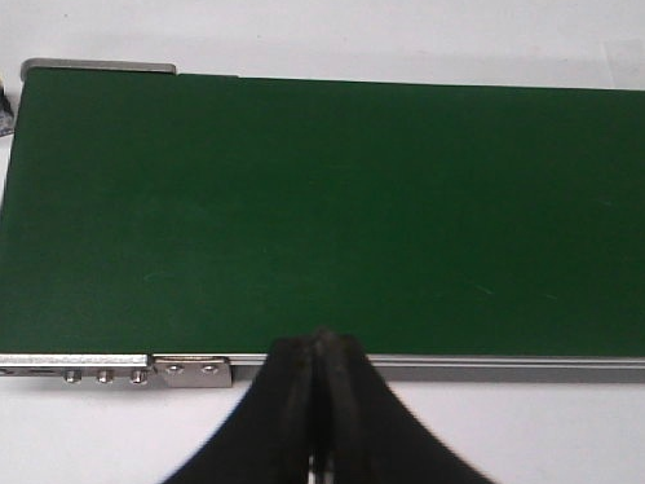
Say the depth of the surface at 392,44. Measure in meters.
The camera is 0.439 meters from the surface at 392,44.
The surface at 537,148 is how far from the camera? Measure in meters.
It's roughly 0.338 meters from the lens.
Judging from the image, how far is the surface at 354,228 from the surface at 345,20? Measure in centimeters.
Around 19.9 centimeters.
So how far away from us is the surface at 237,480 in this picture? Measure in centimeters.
It's about 6.7 centimeters away.
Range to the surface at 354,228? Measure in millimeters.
I'd estimate 311 millimeters.
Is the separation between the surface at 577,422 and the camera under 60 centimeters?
Yes
